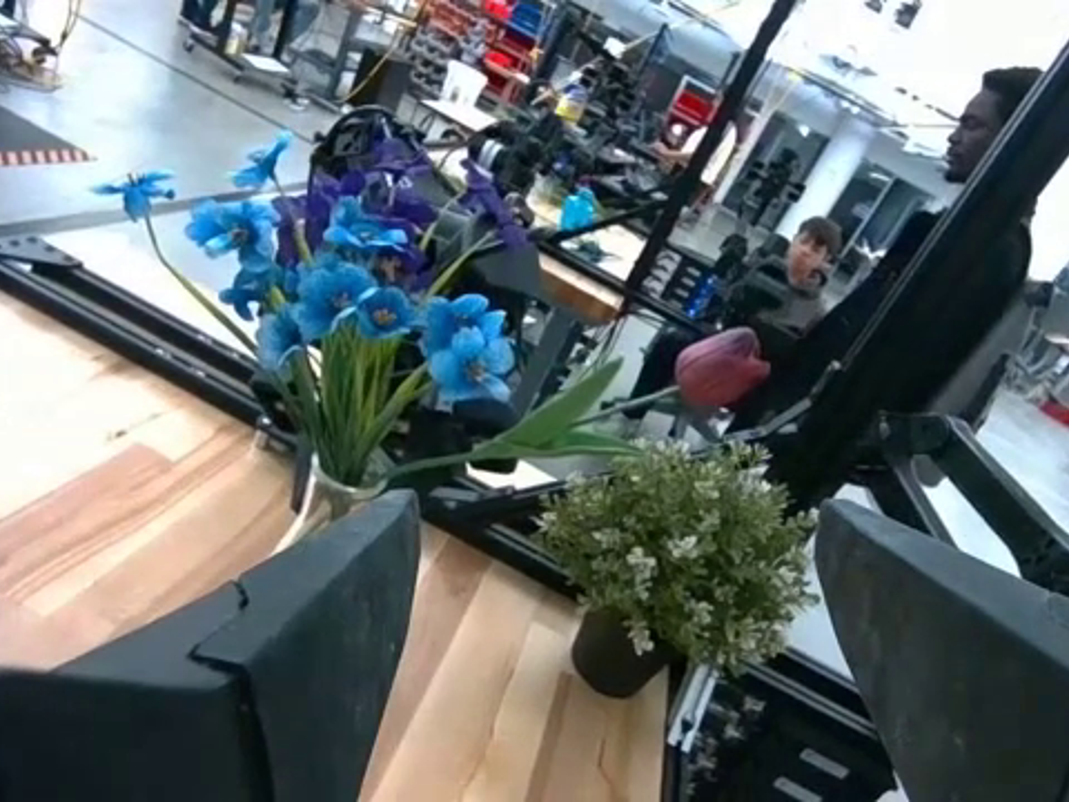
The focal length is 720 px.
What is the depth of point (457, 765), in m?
0.465
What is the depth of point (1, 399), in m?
0.547
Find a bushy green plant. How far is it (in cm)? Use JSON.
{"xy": [673, 538], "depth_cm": 48.3}
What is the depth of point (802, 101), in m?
4.334
